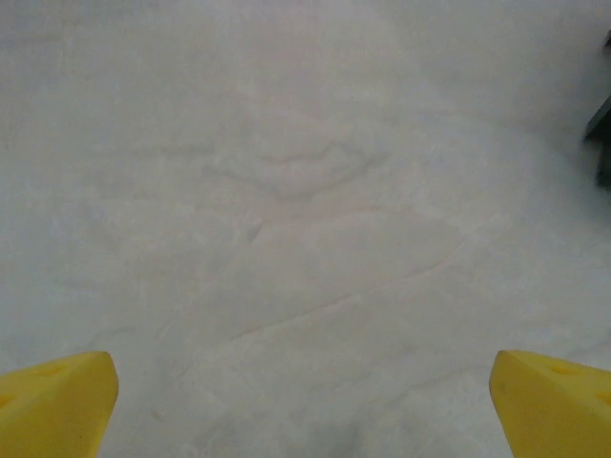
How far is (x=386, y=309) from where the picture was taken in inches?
6.43

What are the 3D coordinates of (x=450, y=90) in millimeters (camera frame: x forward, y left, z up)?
(232, -93, 87)

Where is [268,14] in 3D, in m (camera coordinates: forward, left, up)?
(0.285, 0.024, 0.165)

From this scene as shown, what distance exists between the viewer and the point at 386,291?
0.550 feet

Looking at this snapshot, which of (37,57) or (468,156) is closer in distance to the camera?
(468,156)

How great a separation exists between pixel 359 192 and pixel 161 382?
0.419ft

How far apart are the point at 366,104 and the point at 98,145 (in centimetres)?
16.4

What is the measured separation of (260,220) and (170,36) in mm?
182

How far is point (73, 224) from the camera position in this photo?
0.641ft

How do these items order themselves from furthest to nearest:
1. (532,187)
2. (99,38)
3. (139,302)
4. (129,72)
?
(99,38)
(129,72)
(532,187)
(139,302)

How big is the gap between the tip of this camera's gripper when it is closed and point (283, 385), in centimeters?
6.3

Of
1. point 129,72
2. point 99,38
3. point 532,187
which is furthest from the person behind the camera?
point 99,38

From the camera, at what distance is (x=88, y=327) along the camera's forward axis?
16.6 cm

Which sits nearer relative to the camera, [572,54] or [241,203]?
[241,203]

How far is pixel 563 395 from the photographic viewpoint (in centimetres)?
6.8

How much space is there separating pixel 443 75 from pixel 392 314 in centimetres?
16.4

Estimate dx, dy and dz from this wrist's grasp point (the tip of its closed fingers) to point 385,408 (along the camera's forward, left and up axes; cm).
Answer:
(5.1, -3.2, -3.4)

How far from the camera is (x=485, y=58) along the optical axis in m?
0.246

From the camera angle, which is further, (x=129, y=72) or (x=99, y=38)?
(x=99, y=38)

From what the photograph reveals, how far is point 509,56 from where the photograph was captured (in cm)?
24.5

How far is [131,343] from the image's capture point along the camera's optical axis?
162mm

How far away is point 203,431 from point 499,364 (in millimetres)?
110

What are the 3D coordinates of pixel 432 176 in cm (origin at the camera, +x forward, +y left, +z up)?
(19.8, -7.0, 2.8)

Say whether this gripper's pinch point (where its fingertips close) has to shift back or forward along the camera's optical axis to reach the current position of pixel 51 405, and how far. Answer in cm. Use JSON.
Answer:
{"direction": "back", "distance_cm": 2.2}

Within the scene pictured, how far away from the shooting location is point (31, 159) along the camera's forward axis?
22.1cm

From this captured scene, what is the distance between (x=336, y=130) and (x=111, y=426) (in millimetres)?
182

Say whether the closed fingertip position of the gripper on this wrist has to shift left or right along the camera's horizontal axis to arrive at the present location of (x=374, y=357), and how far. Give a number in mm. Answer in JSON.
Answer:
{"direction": "right", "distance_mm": 30}
